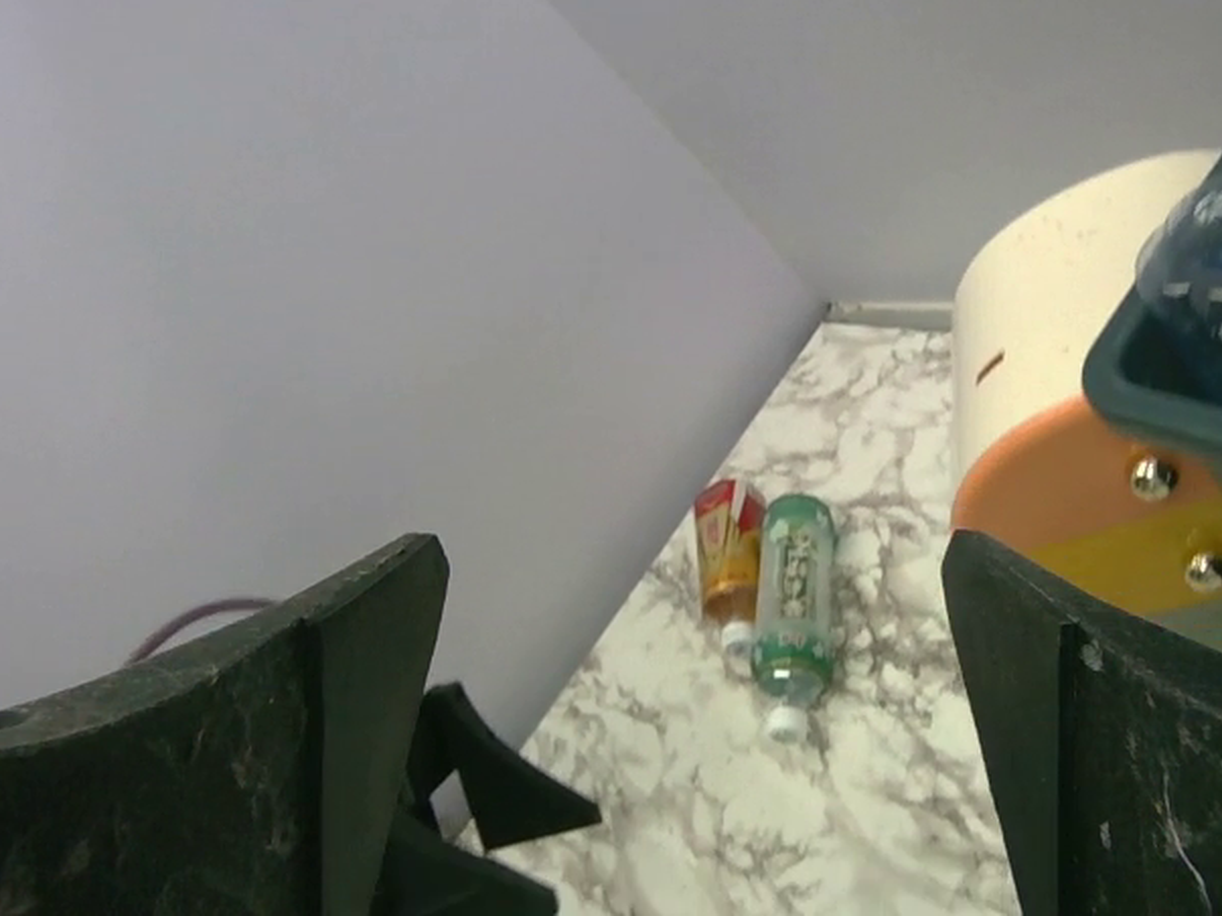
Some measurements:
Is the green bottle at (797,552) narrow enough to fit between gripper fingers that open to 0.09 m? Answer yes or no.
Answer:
yes
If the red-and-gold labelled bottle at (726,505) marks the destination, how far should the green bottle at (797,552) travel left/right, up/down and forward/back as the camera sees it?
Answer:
0.061 m left, 0.032 m up, 0.095 m forward
